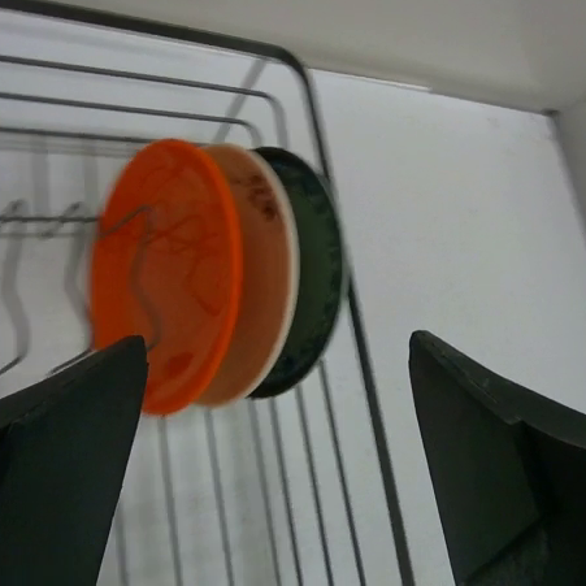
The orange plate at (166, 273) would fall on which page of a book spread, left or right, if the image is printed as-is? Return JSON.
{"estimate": "left"}

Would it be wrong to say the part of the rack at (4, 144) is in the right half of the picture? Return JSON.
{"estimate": "yes"}

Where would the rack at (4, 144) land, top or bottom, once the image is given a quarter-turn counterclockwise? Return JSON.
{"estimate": "bottom"}

